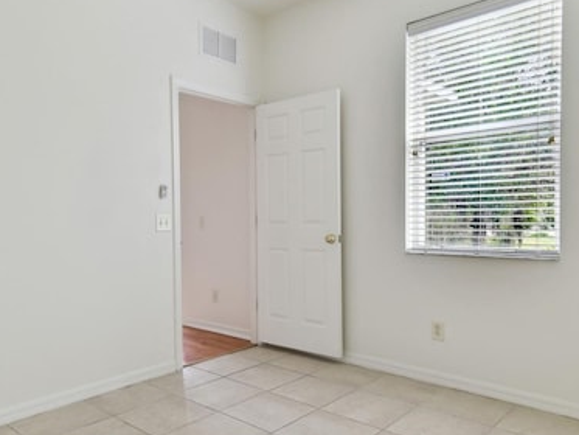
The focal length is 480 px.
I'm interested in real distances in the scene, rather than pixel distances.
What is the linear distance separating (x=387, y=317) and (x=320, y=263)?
2.16 feet

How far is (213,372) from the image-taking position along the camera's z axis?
348 centimetres

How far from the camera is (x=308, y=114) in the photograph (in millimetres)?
3735

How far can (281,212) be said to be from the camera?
3.94 m

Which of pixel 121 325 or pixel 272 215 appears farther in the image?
pixel 272 215

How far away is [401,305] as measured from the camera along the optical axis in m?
3.30

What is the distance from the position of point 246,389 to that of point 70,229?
1.49 metres

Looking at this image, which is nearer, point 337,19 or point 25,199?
point 25,199

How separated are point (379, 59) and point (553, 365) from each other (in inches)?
89.9

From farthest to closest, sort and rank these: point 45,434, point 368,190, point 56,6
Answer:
point 368,190, point 56,6, point 45,434

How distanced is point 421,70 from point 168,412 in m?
2.68

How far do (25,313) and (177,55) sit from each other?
6.67 feet

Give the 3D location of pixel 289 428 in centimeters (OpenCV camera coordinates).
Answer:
(0, 112, 250)

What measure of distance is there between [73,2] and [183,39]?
0.80 m

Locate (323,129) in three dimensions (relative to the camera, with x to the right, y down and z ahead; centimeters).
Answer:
(26, -66, 363)

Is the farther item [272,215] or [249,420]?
[272,215]

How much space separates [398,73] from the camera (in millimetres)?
3332

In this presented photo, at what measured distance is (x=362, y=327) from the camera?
11.6 ft

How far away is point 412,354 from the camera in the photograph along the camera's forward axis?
324 centimetres

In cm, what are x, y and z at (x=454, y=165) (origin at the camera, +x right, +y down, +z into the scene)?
(105, -33, 303)

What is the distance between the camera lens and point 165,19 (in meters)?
3.51

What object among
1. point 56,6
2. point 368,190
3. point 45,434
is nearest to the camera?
point 45,434

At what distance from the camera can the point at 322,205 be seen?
12.0 feet
